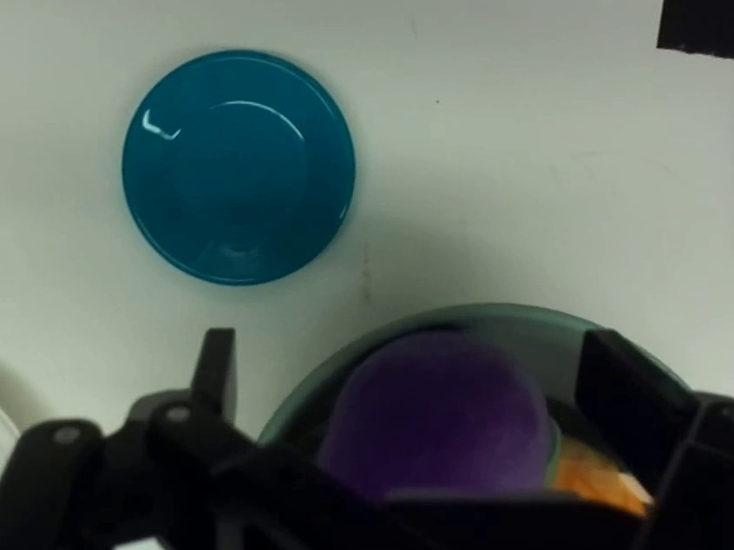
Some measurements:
> Confirm or deny: the blue plate is wider than 5 inches.
no
> camera to the blue plate distance pls
Round it.
11 inches
> Let me know the depth of the purple plush toy. Round it.
7 inches
